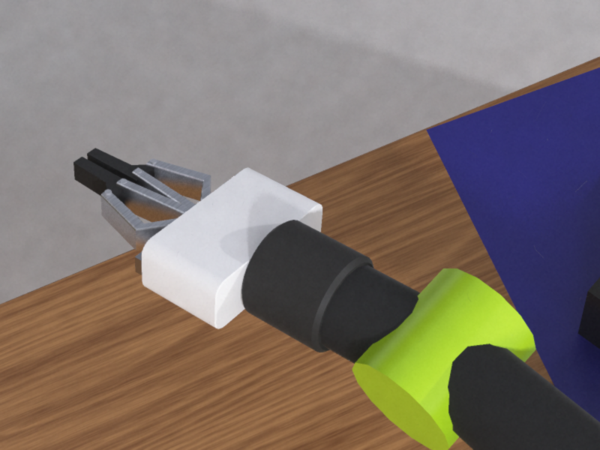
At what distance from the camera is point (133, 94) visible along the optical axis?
2.260 meters

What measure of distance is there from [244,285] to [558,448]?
22.2cm

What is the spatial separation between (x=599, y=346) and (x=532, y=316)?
0.183 feet

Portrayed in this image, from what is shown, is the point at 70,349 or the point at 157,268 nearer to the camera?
the point at 157,268

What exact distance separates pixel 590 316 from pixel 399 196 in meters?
0.197

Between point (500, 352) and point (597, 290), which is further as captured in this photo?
point (597, 290)

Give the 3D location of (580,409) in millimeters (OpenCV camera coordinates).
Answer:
(151, 100, 695)

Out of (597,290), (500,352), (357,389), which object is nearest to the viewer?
(500,352)

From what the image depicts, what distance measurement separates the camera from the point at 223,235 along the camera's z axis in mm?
807

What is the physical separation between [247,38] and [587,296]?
144.6cm

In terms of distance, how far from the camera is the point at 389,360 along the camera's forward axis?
730 mm

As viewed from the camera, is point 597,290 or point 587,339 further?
point 587,339

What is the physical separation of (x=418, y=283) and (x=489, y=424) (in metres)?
0.335

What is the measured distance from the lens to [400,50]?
2.252m

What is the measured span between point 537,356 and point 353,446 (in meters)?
0.158

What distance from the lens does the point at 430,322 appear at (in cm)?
73.7

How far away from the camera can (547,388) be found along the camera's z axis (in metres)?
0.704

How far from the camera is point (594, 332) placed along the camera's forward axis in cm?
97.1

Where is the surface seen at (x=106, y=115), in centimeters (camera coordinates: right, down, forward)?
(-33.7, -19.0, 224.3)

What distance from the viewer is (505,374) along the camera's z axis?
0.710m

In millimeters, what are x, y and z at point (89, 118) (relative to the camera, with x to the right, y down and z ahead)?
(-367, -185, 2243)

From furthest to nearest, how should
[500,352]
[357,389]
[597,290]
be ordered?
[357,389] > [597,290] > [500,352]

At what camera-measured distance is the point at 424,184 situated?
42.15 inches
